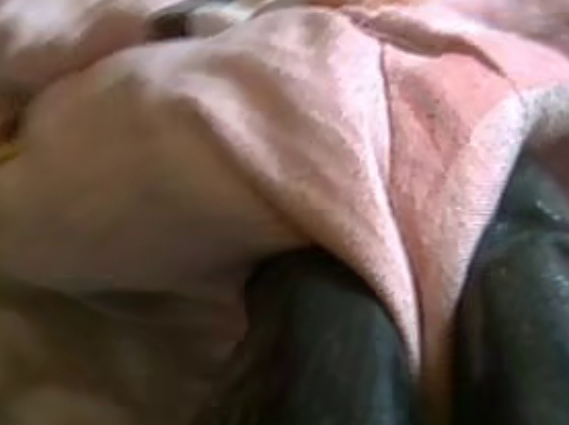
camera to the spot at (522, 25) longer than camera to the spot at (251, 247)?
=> Yep.
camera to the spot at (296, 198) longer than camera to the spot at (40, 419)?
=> Nope.
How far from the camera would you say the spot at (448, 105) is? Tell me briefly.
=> 81mm or so.
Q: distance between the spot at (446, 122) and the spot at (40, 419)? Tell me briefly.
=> I'd say 350mm.
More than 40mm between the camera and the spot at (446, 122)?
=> Yep.
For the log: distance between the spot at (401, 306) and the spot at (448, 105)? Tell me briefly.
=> It comes to 26mm.
